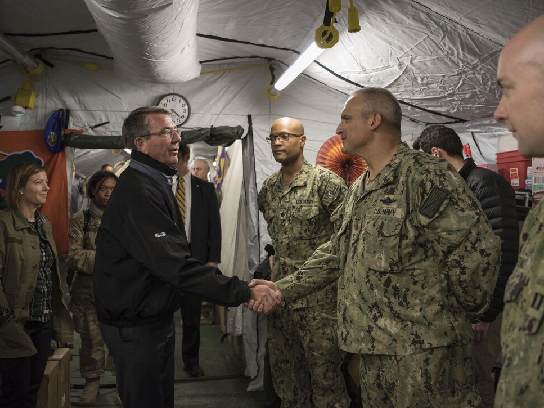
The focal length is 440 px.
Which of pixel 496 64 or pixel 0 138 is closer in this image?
pixel 496 64

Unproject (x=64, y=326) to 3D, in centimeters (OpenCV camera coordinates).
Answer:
(-148, 87, 314)

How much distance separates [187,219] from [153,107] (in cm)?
188

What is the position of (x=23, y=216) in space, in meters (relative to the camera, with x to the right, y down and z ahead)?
(-1.58, 0.08, 2.80)

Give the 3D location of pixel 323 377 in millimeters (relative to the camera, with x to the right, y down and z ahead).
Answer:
(353, 1196, 3056)

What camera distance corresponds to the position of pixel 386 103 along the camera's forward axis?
201cm

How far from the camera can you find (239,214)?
14.8 ft

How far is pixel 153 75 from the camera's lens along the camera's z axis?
3.19m

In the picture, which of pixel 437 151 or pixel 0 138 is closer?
pixel 437 151

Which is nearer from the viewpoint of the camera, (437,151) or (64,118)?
(437,151)

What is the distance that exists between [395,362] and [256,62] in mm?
3287

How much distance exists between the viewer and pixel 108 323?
2124 mm

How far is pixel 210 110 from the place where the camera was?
4.29 m

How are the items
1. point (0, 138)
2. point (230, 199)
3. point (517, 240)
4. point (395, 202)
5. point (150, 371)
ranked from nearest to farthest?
point (395, 202)
point (150, 371)
point (517, 240)
point (0, 138)
point (230, 199)

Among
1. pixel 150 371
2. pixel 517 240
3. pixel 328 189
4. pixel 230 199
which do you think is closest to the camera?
pixel 150 371

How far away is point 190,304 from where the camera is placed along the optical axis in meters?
4.13

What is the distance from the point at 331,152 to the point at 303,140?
0.52 m

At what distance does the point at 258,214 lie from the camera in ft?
13.3

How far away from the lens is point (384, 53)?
3.02 meters

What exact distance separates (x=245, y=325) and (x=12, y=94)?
301cm

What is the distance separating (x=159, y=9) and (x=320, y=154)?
2.16m

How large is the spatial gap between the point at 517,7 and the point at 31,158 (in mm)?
3930

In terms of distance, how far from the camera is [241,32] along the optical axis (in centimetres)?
338
